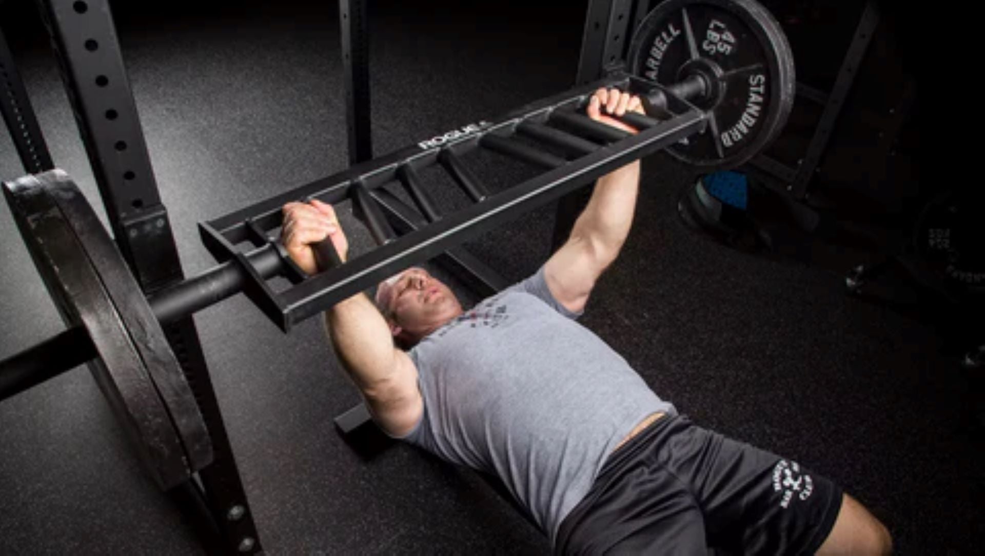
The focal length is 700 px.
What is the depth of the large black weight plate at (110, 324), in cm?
79.2
